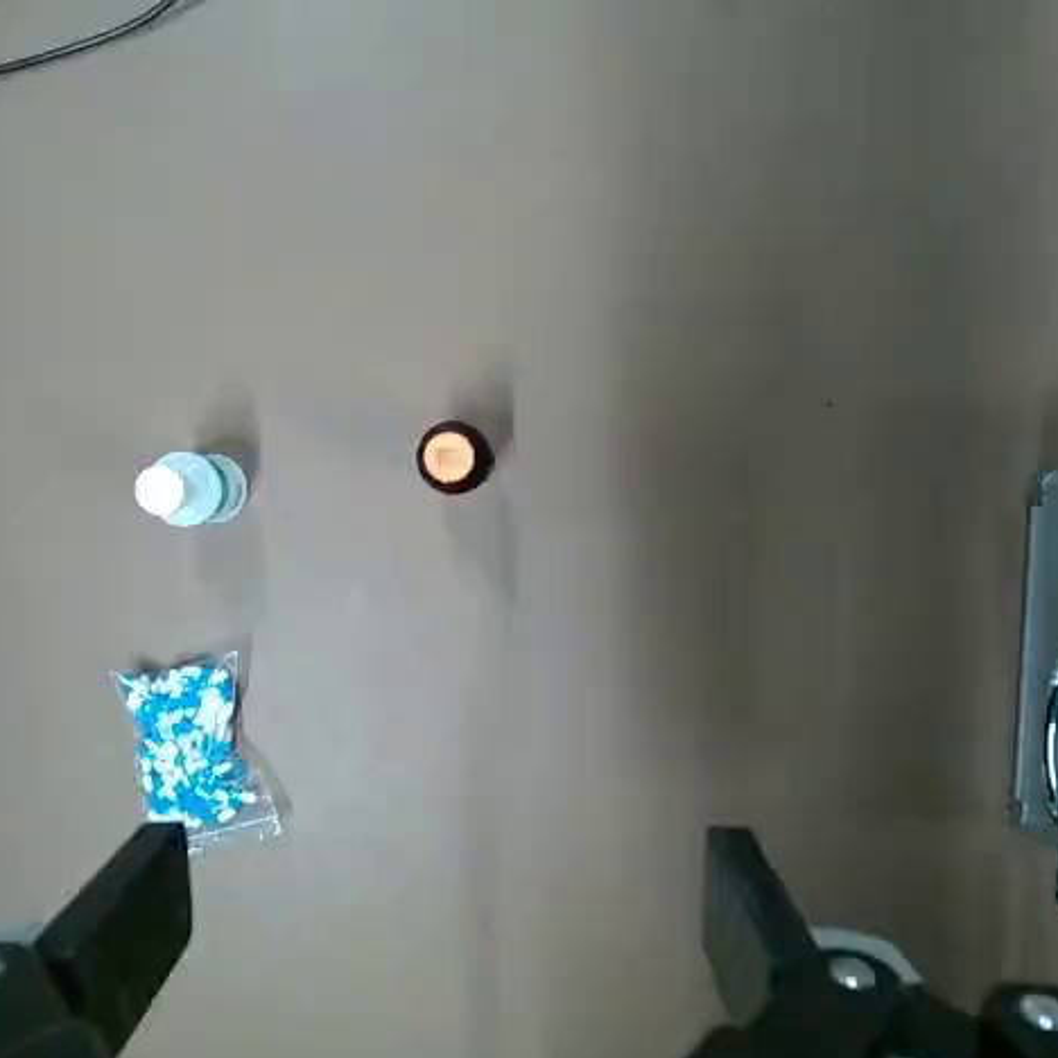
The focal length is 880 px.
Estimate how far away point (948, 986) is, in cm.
62.5
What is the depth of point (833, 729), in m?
0.61
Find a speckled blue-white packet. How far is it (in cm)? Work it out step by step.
Position in the image: (202, 781)
Endpoints: (178, 667), (218, 836)
Span in the image = √((218 − 178)² + (836 − 667)²) = 174 px
Physical span ≈ 12.7 cm
Distance from the camera = focal length × physical span ÷ span in the image = 880 × 12.7 ÷ 174 = 64.2 cm
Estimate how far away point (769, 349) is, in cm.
59.2
